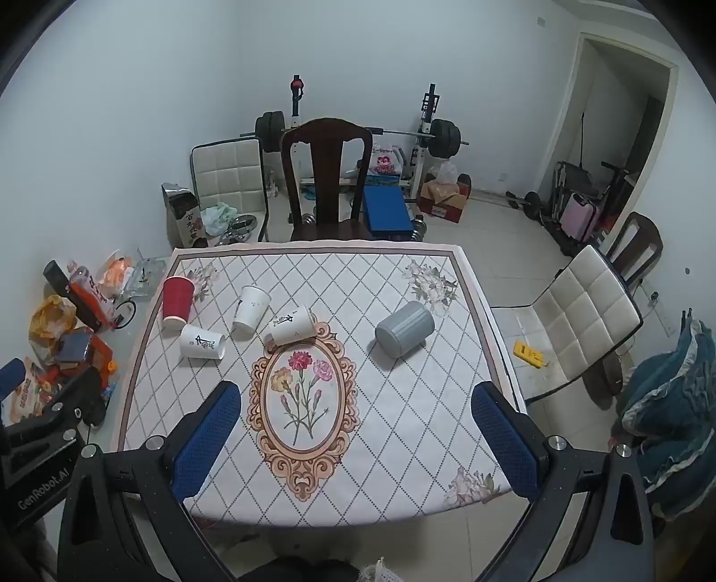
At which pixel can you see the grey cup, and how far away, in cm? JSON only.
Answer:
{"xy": [404, 334], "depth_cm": 51.9}

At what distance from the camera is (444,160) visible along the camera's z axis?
1867 millimetres

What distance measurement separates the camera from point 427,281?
0.707 metres

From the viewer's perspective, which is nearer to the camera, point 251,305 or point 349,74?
point 251,305

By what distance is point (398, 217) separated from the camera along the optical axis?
1.743 meters

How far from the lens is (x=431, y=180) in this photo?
204.0cm

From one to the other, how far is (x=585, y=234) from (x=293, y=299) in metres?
2.776

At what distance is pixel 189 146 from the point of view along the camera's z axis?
1066mm

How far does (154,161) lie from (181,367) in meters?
0.916

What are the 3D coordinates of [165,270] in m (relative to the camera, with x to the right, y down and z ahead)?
(-0.564, -0.101, 0.677)

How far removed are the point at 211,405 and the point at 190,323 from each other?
596mm

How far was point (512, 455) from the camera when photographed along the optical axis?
0.229ft

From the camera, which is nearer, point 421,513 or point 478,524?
point 421,513

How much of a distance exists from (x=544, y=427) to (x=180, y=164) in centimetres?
231.2

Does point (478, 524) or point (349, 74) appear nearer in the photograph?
point (478, 524)

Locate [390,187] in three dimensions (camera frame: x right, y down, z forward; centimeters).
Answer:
(25.7, -85.3, 189.2)

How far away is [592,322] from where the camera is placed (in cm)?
74.3

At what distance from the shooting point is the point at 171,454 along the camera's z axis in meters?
0.061
